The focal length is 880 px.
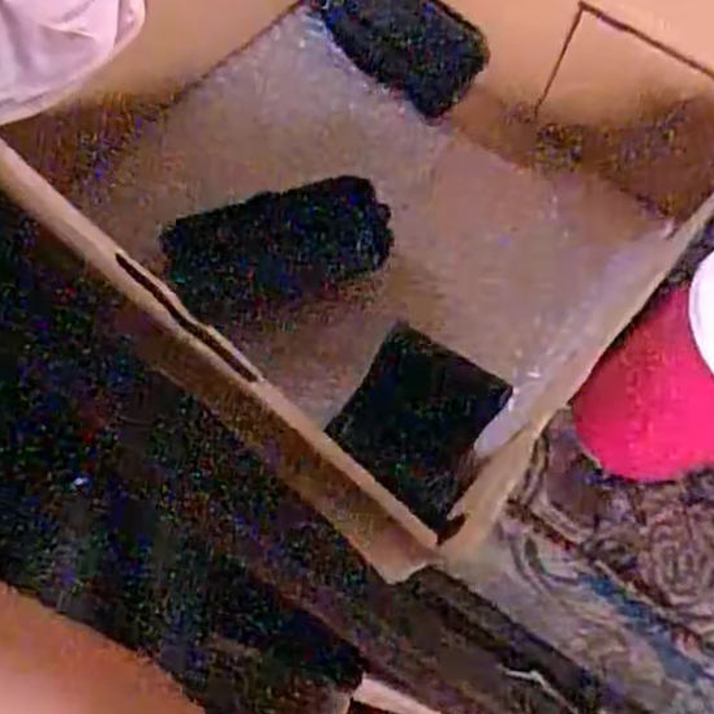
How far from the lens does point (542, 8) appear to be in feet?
1.574

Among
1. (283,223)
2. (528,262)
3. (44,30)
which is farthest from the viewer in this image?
(528,262)

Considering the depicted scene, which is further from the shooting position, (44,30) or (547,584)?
(547,584)

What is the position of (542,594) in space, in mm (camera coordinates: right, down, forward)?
(85, 110, 447)

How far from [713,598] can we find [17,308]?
1.109 ft

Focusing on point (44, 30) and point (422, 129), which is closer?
point (44, 30)

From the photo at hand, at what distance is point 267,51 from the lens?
50.4cm

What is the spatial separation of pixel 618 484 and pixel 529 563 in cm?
5.9

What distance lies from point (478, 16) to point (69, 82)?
243mm

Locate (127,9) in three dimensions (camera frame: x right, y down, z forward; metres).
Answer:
(-0.107, -0.162, 0.388)

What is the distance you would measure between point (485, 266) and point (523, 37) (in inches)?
5.28

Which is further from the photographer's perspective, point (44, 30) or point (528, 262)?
point (528, 262)

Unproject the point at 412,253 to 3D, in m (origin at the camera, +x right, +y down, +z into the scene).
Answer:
(0.029, -0.058, 0.488)

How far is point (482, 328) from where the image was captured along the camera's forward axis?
47.5 cm

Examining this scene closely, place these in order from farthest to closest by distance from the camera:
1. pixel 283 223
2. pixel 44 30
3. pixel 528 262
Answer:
pixel 528 262
pixel 283 223
pixel 44 30

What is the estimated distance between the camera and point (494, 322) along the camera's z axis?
475 mm

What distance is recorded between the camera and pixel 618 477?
1.495 feet

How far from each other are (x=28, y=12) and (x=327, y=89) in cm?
18.9

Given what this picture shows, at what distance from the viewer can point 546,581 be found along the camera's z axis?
0.442m

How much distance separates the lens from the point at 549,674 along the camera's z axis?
1.515ft

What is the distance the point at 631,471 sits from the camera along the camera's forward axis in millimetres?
459

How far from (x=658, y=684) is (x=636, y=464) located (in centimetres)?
9.9

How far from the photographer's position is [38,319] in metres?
0.371
